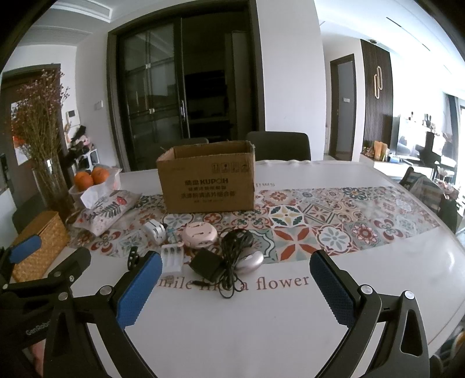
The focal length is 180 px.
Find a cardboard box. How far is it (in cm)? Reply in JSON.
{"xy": [210, 177], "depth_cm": 39.9}
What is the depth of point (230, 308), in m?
0.232
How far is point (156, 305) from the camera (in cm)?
23.2
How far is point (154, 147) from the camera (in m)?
0.875
